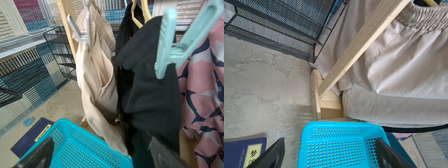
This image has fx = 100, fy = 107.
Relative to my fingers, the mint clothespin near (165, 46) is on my right.
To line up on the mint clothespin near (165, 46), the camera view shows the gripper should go up.
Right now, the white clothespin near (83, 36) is 5.8 in from the gripper tips.
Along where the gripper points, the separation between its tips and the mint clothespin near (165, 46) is 0.7 in.
